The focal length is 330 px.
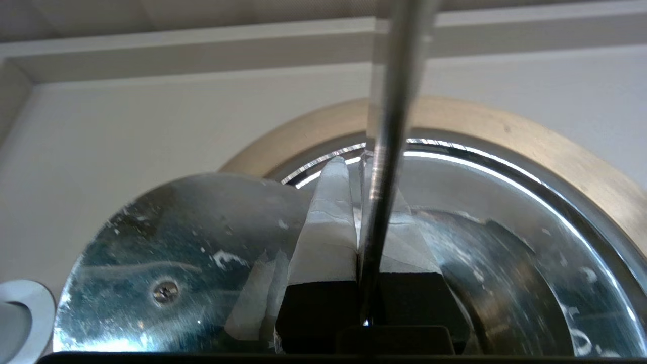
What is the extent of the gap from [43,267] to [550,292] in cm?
28.5

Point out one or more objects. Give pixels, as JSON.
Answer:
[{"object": "thin ladle handle", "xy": [386, 127]}, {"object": "stainless lid", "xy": [167, 253]}]

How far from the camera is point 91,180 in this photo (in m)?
0.223

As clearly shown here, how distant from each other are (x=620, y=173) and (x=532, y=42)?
0.115 metres

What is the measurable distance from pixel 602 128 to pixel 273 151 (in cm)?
21.5

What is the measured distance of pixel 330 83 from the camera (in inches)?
9.83

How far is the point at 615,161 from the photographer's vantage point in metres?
0.200

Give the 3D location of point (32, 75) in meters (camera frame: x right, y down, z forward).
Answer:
(-0.237, -0.091, 0.264)

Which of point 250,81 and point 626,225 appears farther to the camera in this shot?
point 250,81

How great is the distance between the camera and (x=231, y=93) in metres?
0.252

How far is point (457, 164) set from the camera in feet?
0.667

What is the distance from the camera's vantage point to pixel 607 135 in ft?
0.685

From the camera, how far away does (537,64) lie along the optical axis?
24.3 centimetres

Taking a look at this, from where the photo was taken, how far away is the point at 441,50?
0.813ft

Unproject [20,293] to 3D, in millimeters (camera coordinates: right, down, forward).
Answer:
(-171, 60, 184)

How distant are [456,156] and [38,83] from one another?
0.333 meters

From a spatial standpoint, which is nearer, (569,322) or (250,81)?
(569,322)
